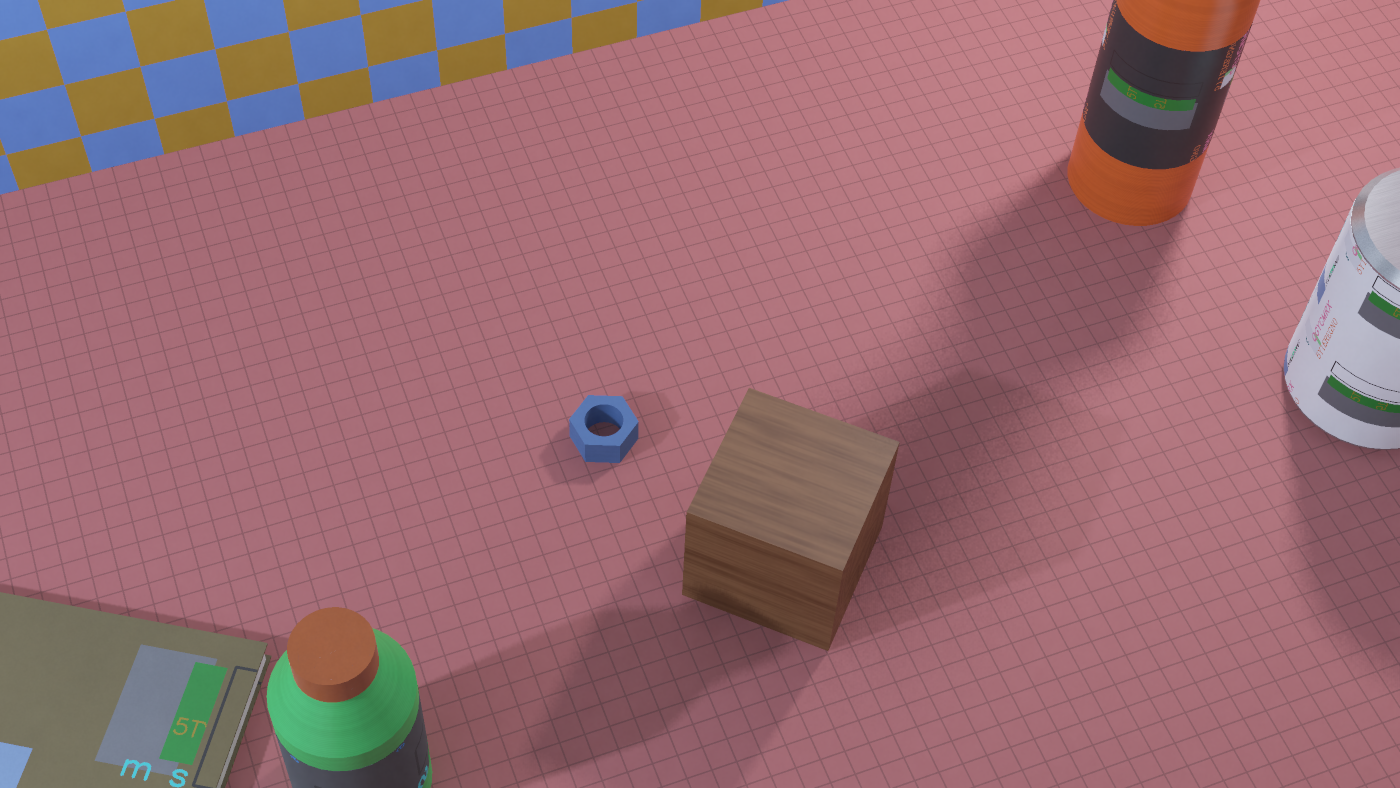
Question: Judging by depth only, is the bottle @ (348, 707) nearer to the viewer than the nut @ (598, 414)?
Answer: Yes

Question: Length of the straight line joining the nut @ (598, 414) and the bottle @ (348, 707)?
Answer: 8.5 inches

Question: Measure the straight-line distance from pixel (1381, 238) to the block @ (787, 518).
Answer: 10.4 inches

